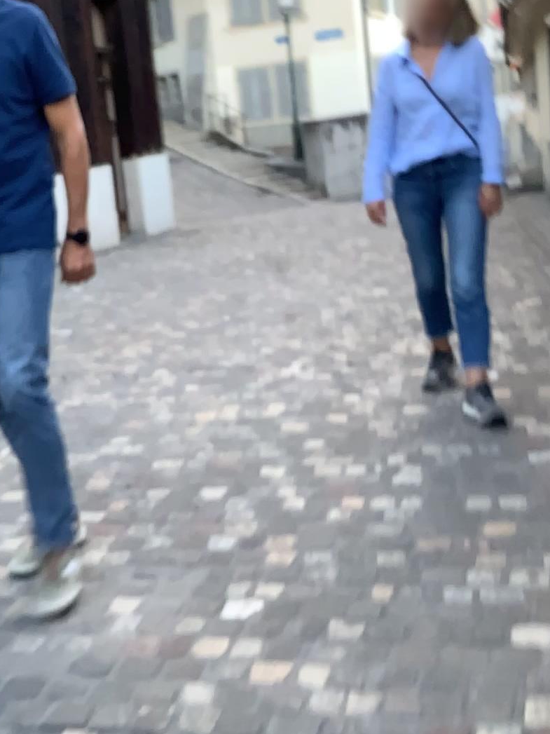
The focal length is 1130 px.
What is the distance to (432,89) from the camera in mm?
4196

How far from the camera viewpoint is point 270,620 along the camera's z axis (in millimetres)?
2785

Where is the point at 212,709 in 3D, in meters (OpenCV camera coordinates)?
(-0.13, 0.71, 2.41)

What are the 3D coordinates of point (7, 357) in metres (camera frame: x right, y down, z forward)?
(-0.74, -0.02, 3.09)

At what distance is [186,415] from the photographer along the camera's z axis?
15.3 feet

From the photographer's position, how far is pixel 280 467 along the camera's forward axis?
3.91 metres

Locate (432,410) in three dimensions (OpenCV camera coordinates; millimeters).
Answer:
(604, 163, 4409)

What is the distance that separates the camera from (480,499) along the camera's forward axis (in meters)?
3.44

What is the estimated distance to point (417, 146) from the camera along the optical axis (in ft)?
13.9

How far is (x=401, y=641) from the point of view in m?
2.62

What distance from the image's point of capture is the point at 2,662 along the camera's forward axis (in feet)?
8.79

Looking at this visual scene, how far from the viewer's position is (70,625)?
9.31 feet
